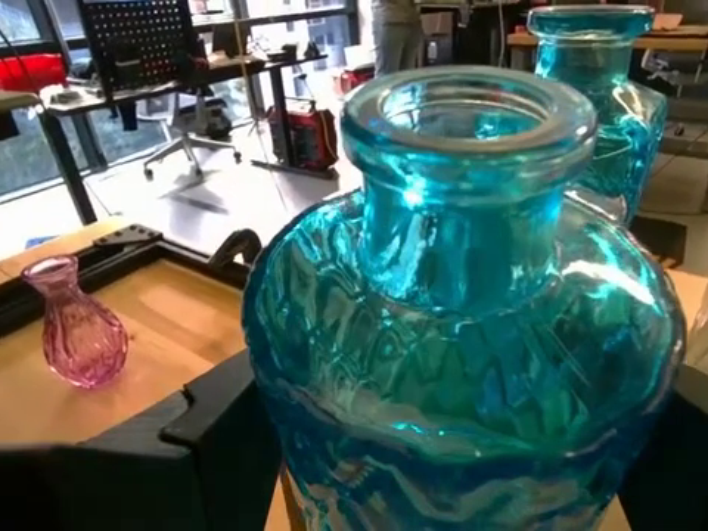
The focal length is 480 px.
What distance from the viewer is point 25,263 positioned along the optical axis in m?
0.62

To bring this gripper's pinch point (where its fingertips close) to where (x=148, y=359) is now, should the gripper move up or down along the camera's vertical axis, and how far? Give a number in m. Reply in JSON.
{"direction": "down", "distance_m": 0.067}

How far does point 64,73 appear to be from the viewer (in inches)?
89.99

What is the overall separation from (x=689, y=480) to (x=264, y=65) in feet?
9.22

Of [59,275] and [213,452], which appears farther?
[59,275]

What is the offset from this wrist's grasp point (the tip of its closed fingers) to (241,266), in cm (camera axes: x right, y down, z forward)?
(-14.7, -1.7, 45.2)

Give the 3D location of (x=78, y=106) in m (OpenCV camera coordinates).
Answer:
(-1.075, -0.623, 1.949)

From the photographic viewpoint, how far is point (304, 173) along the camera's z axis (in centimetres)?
335.8

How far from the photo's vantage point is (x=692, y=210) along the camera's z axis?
2.40m

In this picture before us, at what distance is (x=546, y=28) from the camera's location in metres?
0.17

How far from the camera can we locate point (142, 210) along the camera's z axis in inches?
118.60

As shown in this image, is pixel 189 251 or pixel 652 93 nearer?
pixel 652 93

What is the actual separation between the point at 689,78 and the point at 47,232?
345.6 centimetres

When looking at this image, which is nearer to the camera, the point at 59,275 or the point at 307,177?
the point at 59,275

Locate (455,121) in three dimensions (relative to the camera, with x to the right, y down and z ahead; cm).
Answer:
(1.4, -1.9, 6.4)

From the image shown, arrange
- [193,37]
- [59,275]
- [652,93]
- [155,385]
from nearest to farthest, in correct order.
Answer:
1. [652,93]
2. [59,275]
3. [155,385]
4. [193,37]

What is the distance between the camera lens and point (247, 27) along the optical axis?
2.79 m

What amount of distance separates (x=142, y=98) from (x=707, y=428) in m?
2.38

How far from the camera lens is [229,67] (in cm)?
240.9

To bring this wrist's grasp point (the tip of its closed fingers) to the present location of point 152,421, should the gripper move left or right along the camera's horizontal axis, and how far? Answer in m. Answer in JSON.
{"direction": "left", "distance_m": 0.046}

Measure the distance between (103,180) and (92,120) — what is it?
16.04 inches

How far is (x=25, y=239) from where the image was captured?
2615mm

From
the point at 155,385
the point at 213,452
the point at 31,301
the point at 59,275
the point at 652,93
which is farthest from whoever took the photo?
the point at 31,301

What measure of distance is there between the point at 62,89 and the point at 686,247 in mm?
2872

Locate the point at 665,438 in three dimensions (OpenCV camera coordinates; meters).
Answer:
(0.049, 0.027, 0.071)

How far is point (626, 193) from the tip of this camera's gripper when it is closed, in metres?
0.12

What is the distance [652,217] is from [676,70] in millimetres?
800
